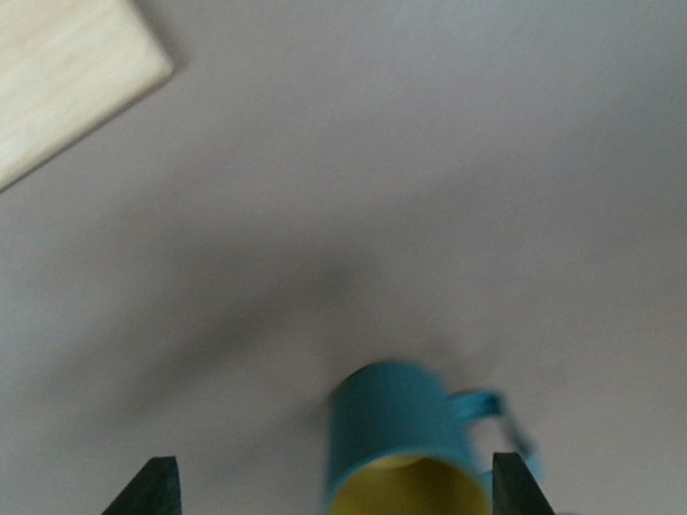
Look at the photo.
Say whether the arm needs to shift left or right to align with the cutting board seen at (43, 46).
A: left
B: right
A
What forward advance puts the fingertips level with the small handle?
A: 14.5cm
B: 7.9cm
A
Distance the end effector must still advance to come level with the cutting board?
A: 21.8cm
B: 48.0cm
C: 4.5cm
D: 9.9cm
D
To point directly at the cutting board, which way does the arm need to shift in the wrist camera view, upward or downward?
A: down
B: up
B
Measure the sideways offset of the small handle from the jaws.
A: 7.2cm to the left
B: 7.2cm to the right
B
